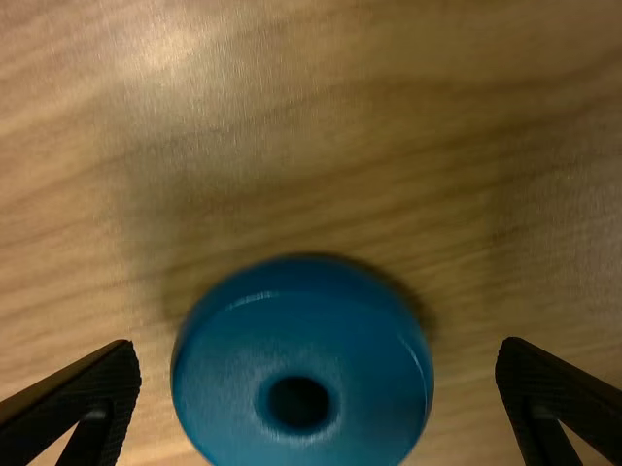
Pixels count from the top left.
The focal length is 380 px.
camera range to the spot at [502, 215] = 9.4 centimeters
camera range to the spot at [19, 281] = 10.6 centimeters
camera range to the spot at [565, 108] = 8.6 centimeters
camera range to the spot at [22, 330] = 11.1 centimeters
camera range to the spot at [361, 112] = 8.8 centimeters
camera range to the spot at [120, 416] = 7.3 centimeters
